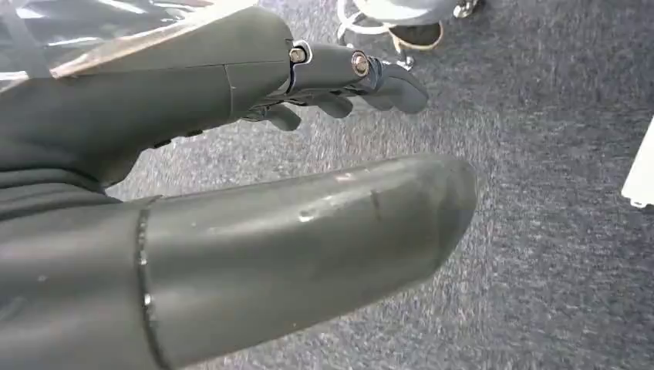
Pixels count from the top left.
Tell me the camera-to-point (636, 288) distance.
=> 0.524 m.
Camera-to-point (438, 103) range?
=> 0.801 m.
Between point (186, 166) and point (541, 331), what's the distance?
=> 1.118 m.
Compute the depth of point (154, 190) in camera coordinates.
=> 1.202 m.
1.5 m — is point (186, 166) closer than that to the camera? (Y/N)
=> Y.
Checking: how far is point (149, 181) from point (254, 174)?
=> 0.513 m.
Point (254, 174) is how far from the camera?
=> 1.002 m.
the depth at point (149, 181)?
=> 1.237 m.
